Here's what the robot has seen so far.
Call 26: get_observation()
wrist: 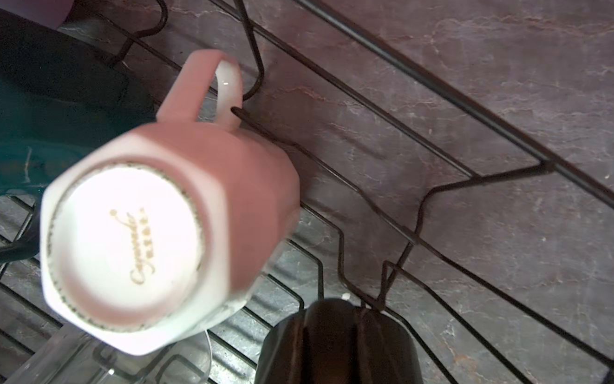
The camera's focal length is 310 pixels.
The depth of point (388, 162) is 0.225 metres.
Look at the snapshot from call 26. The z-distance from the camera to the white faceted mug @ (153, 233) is 0.096 metres.
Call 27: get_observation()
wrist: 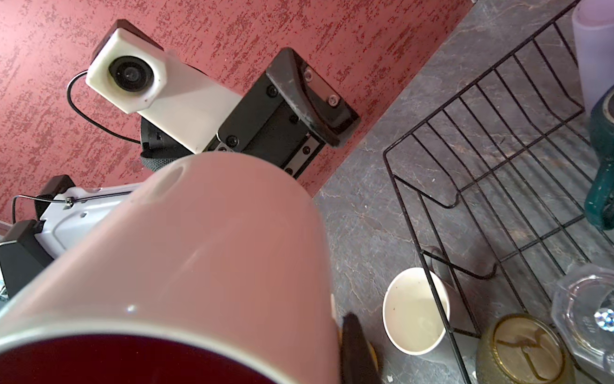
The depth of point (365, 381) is 0.069 metres.
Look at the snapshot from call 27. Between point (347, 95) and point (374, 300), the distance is 0.433 metres.
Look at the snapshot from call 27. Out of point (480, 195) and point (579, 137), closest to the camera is point (579, 137).
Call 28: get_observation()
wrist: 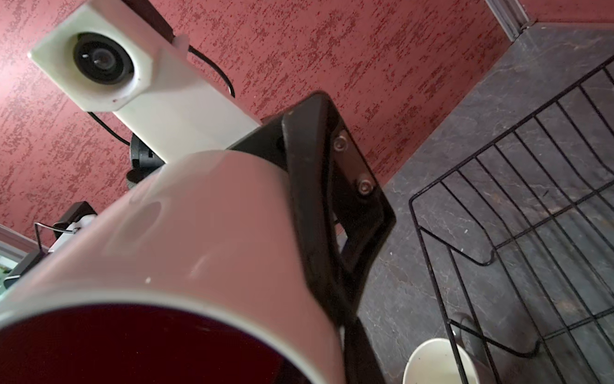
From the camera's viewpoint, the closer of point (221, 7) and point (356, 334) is point (356, 334).
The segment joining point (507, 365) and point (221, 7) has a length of 0.659 metres.
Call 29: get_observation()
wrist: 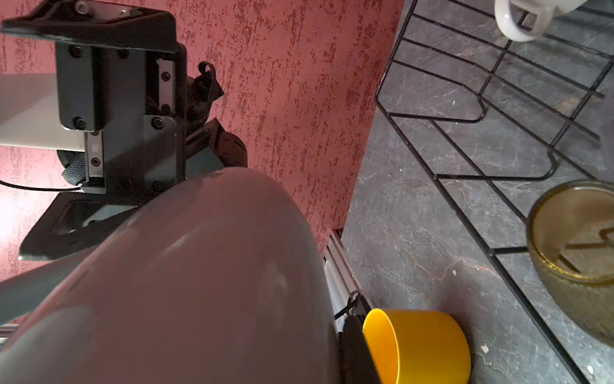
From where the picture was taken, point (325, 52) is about 0.647 metres away.
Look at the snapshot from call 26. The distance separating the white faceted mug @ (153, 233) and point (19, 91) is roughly 0.087 metres.
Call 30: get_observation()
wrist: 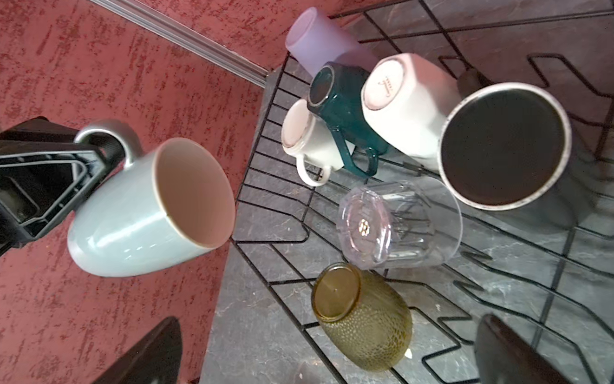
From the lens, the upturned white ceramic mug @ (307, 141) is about 0.409 metres away.
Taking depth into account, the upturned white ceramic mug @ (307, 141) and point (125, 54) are 0.544 metres apart.
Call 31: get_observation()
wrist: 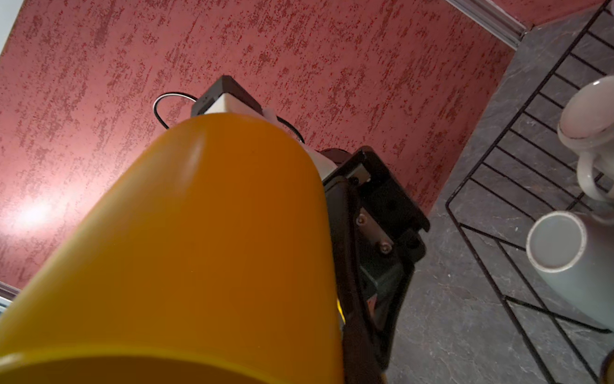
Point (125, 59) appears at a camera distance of 0.658 metres.
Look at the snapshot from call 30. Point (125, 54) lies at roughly 0.694 metres from the camera.
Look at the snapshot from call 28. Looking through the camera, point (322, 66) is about 0.629 metres away.
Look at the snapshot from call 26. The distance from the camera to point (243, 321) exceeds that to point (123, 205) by 0.148 metres.
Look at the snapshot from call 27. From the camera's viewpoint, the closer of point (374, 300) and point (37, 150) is point (374, 300).
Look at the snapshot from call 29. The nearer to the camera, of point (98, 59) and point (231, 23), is point (98, 59).
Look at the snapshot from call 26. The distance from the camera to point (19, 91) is 0.125 metres.
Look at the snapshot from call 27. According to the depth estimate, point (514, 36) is 0.511 metres from the camera.
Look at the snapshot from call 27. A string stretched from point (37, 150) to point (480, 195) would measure 0.792 metres.
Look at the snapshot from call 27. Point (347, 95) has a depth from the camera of 0.726 metres.
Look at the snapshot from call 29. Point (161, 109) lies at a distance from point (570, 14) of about 0.369 metres.
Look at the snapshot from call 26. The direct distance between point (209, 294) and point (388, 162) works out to 0.161 metres.
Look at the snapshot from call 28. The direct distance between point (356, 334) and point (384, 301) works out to 0.489 metres.
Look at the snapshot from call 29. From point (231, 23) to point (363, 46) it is 0.280 metres.
